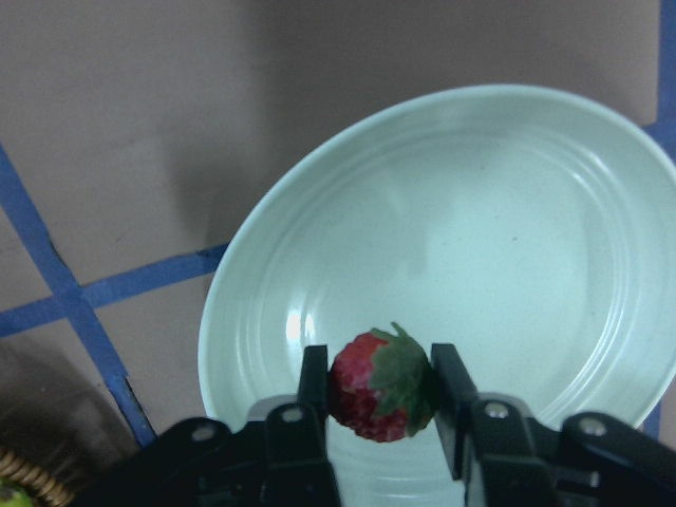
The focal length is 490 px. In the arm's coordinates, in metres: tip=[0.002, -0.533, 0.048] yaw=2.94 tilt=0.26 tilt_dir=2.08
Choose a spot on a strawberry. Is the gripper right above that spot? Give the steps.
Strawberry: pixel (383, 395)
Where the gripper would land: (382, 371)
Error right in the image ≈ -0.004 m
Error up in the image ≈ 0.009 m (as if seen from straight overhead; perspective puts the point's pixel below the landing spot)
Image right, in the arm's axes = (cos(yaw), sin(yaw)) = (cos(2.94), sin(2.94)) = (-0.980, 0.200)
Image up, in the arm's axes = (-sin(yaw), cos(yaw)) = (-0.200, -0.980)
Move = error right × image right + error up × image up = -0.004 × (-0.980, 0.200) + 0.009 × (-0.200, -0.980) = (0.002, -0.010) m
Target = tip + move = (0.002, -0.533) + (0.002, -0.010) = (0.004, -0.543) m
Length of the move = √(0.002² + (-0.010)²) = 0.010 m
Lined up (within 0.02 m)? 0.010 < 0.02, so yes
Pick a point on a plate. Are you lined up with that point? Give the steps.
Plate: pixel (493, 219)
Where the gripper would land: (382, 371)
Error right in the image ≈ 0.053 m
Error up in the image ≈ 0.034 m
Image right, in the arm's axes = (cos(yaw), sin(yaw)) = (cos(2.94), sin(2.94)) = (-0.980, 0.200)
Image up, in the arm's axes = (-sin(yaw), cos(yaw)) = (-0.200, -0.980)
Move = error right × image right + error up × image up = 0.053 × (-0.980, 0.200) + 0.034 × (-0.200, -0.980) = (-0.059, -0.023) m
Target = tip + move = (0.002, -0.533) + (-0.059, -0.023) = (-0.057, -0.556) m
Length of the move = √((-0.059)² + (-0.023)²) = 0.063 m
Lined up (within 0.02 m)? 0.063 ≥ 0.02, so no
